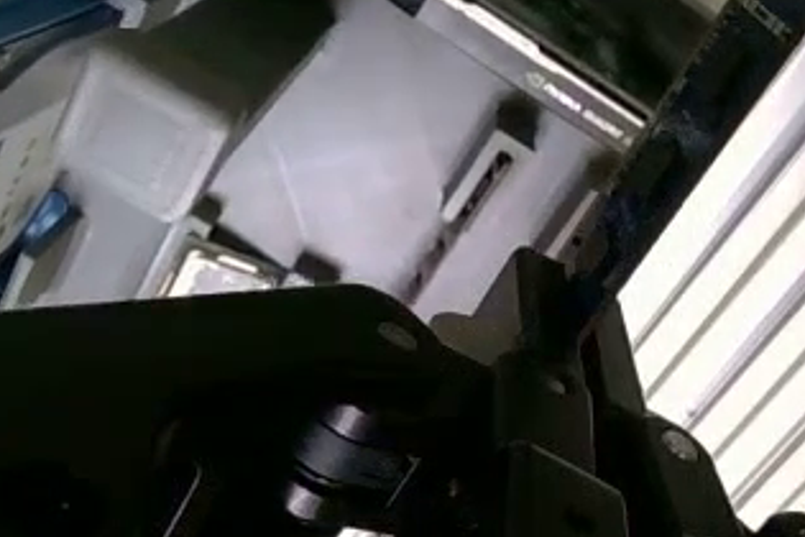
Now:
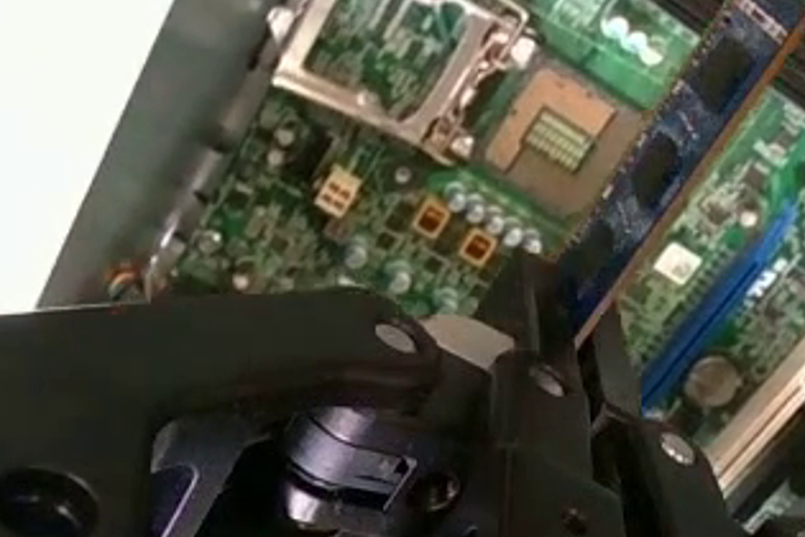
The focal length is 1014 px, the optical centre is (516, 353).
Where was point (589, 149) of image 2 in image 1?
out of view
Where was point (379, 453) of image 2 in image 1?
moved
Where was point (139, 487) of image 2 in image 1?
on the gripper
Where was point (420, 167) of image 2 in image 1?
out of view
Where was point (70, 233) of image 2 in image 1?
out of view
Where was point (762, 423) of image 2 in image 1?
out of view
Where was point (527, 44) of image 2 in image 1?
out of view
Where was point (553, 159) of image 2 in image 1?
out of view
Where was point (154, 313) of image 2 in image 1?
on the gripper
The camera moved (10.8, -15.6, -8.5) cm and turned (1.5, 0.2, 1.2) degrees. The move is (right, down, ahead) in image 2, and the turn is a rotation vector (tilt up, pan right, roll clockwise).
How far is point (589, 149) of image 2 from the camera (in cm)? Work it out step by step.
Same point in image 1: out of view, so can't triangulate
Depth ≈ 32.7 cm
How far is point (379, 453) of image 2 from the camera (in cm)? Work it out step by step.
Same point in image 1: it moved, so can't triangulate
Depth ≈ 10.9 cm
